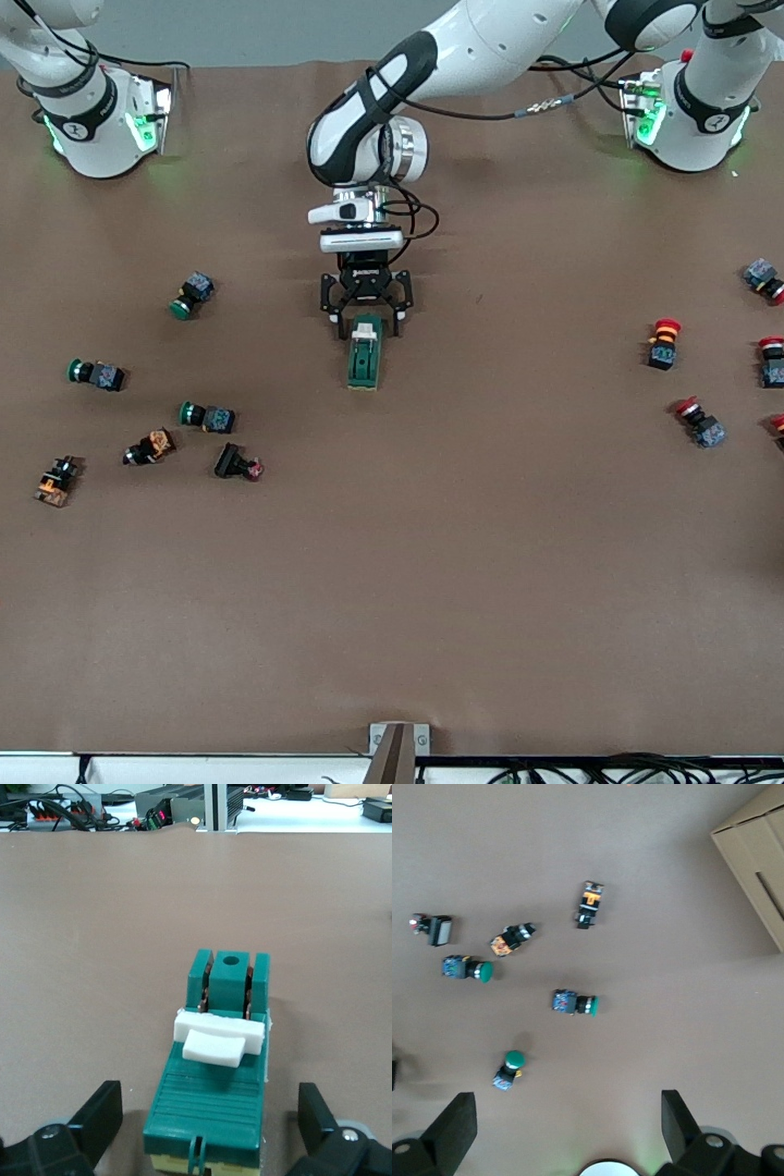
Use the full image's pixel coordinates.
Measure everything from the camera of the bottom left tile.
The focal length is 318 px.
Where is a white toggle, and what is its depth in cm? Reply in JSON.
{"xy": [213, 1041], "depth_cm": 12.9}
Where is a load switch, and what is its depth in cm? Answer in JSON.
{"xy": [210, 1102], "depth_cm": 12.3}
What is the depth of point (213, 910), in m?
0.339
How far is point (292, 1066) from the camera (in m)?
0.174
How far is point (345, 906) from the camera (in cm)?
34.6
